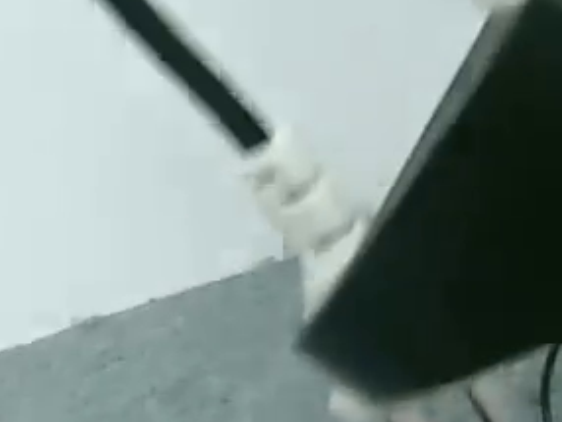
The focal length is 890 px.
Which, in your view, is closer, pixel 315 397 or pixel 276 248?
pixel 315 397

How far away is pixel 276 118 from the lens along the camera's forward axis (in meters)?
0.521

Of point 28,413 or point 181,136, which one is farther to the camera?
point 181,136

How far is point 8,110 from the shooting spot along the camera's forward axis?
1.508ft

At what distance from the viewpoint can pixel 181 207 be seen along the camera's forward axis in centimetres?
51.8

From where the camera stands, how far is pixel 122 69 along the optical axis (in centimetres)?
47.8

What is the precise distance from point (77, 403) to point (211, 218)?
0.143 m

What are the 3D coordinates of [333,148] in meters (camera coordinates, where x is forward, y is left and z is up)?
(0.544, -0.031, 0.038)

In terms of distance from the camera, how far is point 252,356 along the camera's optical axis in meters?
0.458

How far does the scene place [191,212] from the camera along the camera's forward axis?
0.521 meters

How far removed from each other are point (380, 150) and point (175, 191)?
0.437ft

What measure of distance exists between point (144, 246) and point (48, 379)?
9.7 cm

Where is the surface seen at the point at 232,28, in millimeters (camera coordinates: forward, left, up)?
(493, 26, 98)

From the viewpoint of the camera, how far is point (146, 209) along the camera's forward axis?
50.9cm

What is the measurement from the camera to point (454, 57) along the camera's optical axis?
0.560 meters

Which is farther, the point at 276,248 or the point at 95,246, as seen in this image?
the point at 276,248

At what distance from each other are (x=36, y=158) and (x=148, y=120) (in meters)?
0.063

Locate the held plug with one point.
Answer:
(305, 216)
